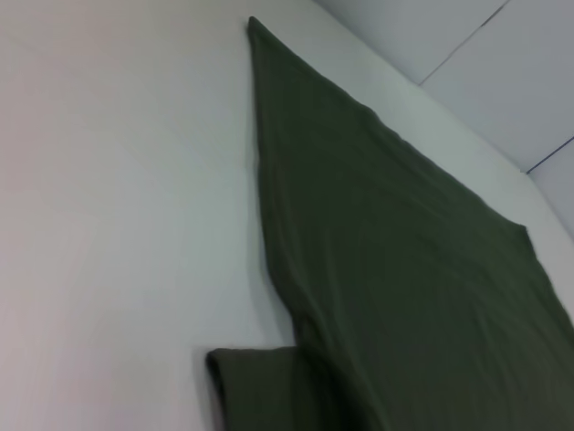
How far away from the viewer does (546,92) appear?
1.05 m

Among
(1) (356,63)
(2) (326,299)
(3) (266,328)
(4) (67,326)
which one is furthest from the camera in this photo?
(1) (356,63)

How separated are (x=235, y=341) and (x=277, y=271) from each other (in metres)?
0.07

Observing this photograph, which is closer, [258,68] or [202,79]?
[202,79]

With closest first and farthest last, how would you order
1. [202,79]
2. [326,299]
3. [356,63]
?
1. [326,299]
2. [202,79]
3. [356,63]

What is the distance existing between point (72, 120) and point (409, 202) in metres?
0.37

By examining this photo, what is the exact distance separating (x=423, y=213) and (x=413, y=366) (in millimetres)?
247

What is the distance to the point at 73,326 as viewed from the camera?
0.22 m

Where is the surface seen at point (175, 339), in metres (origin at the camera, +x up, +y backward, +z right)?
(-0.055, -0.248, -0.050)

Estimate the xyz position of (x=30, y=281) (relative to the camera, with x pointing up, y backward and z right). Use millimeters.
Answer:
(-26, -216, -99)

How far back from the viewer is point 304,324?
313mm

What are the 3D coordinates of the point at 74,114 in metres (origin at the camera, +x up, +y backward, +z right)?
(0.054, -0.300, -0.114)

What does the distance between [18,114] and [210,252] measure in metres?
0.12

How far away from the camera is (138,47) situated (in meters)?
0.40

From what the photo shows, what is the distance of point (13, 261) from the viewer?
217 mm

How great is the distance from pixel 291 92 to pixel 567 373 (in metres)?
0.39

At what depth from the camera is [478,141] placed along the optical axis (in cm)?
106.2

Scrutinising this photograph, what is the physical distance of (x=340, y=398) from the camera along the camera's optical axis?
0.965 feet

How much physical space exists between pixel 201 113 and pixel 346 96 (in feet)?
0.96

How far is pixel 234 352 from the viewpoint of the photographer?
0.27 metres

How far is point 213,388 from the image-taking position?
9.65 inches

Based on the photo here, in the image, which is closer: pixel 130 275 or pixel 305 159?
pixel 130 275

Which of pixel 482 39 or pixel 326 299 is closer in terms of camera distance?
pixel 326 299
